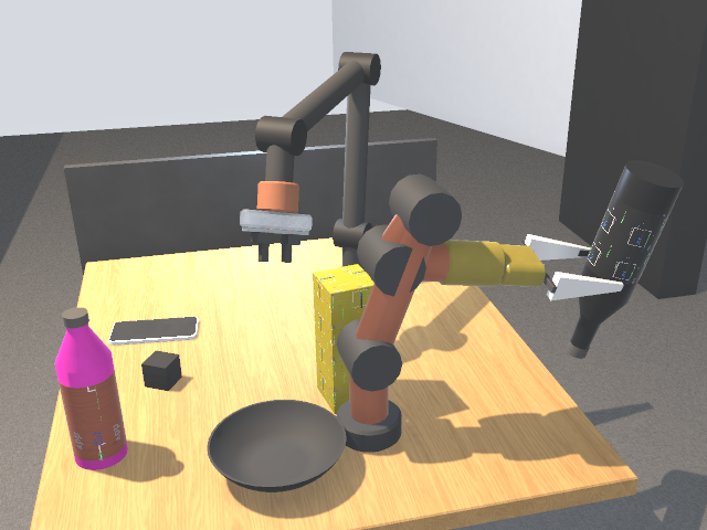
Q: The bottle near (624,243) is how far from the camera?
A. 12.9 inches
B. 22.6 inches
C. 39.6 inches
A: C. 39.6 inches
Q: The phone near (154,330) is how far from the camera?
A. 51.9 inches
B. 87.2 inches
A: A. 51.9 inches
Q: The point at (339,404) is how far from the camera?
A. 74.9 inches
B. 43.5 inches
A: B. 43.5 inches
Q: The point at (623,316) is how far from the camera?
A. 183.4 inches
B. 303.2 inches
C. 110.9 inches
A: C. 110.9 inches
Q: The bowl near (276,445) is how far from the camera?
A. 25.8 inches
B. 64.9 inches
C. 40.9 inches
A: C. 40.9 inches
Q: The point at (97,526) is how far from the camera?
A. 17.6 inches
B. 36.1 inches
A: B. 36.1 inches
